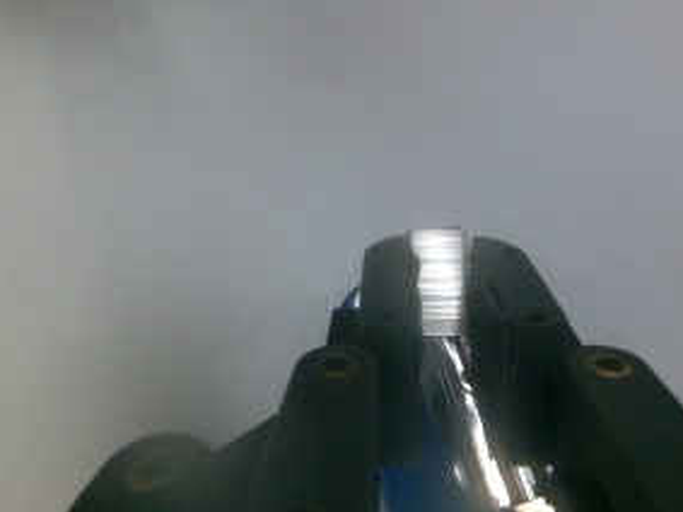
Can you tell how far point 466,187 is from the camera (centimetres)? 18.7 cm from the camera.
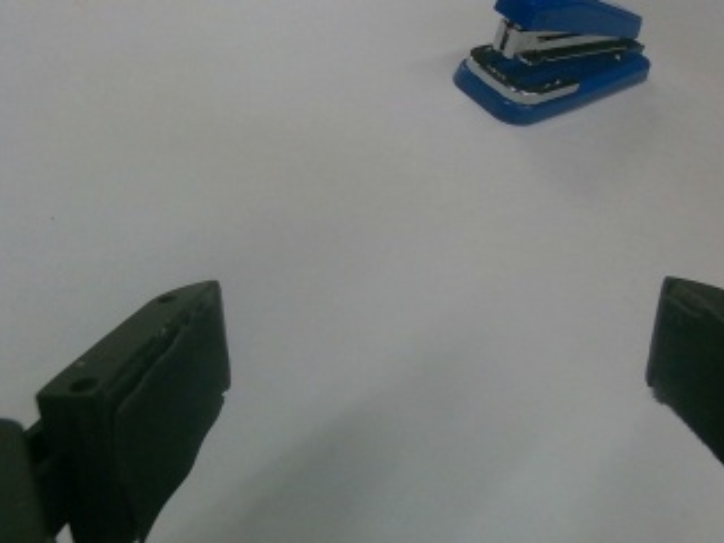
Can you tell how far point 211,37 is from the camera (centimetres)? 28.3 cm from the camera.
